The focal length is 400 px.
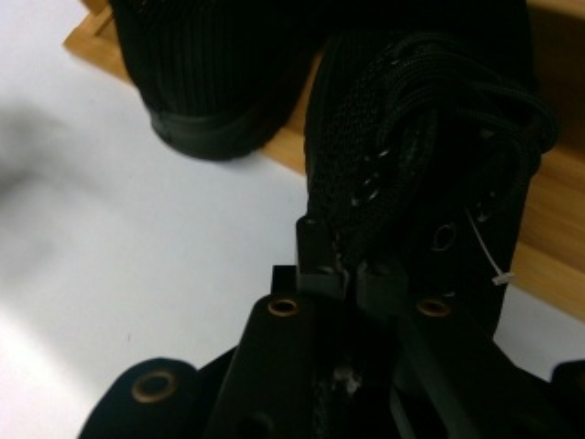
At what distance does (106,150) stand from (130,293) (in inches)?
4.28

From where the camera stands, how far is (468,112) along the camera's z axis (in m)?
0.094

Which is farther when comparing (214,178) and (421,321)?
(214,178)

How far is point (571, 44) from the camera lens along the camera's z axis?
9.11 inches

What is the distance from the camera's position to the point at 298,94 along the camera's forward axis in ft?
0.847

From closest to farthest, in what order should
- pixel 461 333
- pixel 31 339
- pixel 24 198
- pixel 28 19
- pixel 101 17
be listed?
1. pixel 461 333
2. pixel 31 339
3. pixel 24 198
4. pixel 101 17
5. pixel 28 19

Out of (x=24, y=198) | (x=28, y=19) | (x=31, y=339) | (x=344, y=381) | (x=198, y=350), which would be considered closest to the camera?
(x=344, y=381)

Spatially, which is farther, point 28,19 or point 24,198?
point 28,19

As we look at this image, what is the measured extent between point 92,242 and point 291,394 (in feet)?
0.830

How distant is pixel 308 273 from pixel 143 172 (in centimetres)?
22.5

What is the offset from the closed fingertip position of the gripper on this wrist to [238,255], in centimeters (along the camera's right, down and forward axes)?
(-4.3, 1.3, 13.0)

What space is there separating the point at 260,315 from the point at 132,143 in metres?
0.250

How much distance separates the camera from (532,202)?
210 millimetres

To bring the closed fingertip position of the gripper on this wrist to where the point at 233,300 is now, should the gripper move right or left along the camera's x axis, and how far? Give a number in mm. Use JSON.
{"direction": "left", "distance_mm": 46}

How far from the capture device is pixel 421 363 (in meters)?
0.064

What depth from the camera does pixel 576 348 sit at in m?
0.190

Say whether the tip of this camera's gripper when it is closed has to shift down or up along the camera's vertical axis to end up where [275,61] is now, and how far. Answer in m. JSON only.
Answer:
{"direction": "up", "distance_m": 0.098}

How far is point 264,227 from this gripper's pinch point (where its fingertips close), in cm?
13.5

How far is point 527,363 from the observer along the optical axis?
193 millimetres

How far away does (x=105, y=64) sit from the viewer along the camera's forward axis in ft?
0.994

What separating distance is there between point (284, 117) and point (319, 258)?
7.17 inches

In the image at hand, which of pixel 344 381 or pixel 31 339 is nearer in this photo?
pixel 344 381

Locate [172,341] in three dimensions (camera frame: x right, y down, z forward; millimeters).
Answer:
(-71, 72, 235)

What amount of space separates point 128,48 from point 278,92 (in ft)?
0.280

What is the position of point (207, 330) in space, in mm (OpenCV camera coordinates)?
(-50, 65, 233)

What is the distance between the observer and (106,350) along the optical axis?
242 millimetres

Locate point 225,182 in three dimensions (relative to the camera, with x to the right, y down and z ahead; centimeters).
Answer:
(-4.3, -2.4, 26.0)
